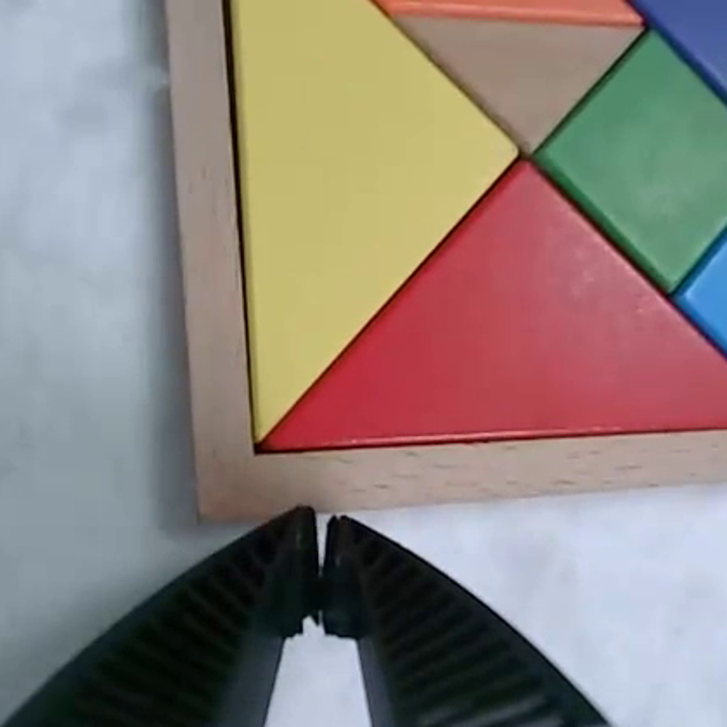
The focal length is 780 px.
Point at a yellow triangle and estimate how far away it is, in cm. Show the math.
Position in the image: (334, 191)
Edge pixels: (242, 220), (472, 207)
Size in the image = sqrt((472 - 242)**2 + (220 - 207)**2) = 230 px
Real size ~ 4.1 cm
Distance = focal length * real size / size in the image = 780 * 4.1 / 230 = 13.9 cm
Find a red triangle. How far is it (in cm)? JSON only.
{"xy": [525, 329], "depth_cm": 14.4}
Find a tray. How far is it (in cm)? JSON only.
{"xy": [525, 471], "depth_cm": 14.2}
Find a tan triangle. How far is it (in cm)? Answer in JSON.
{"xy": [525, 61], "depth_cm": 14.5}
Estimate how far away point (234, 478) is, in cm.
13.3
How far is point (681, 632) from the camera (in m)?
0.155
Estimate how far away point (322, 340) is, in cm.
13.6
